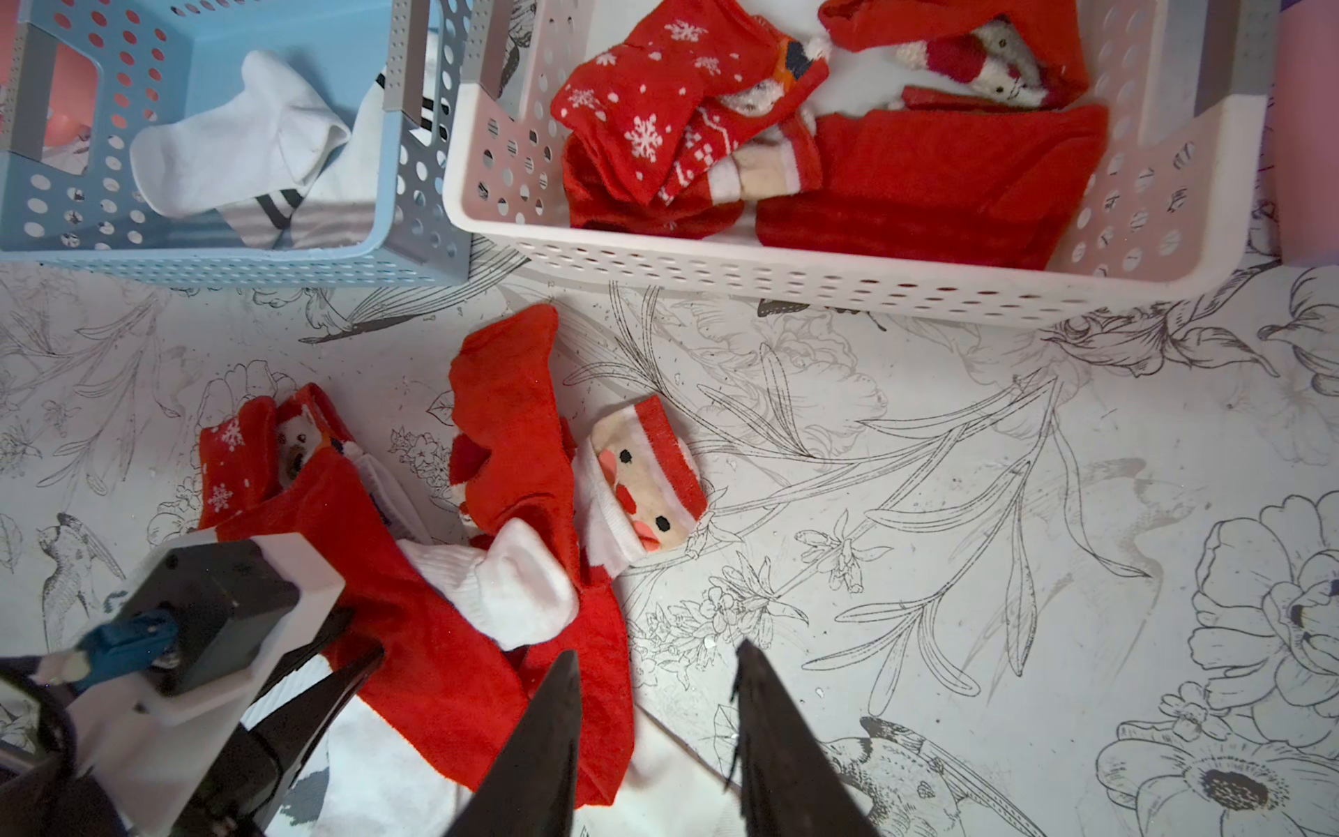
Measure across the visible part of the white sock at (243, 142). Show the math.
True span ≈ 13.4 cm
Endpoints: (180, 217), (300, 77)
Span in pixels = sqrt((300 - 180)^2 + (217 - 77)^2) = 184 px
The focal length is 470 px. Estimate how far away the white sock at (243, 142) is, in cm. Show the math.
Distance from the camera = focal length * true span / span in pixels = 470 * 13.4 / 184 = 34.2 cm
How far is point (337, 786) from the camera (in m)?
0.274
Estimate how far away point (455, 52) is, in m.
0.279
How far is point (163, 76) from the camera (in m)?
0.359
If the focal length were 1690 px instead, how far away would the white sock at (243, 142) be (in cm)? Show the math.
Distance from the camera = focal length * true span / span in pixels = 1690 * 13.4 / 184 = 123.1 cm
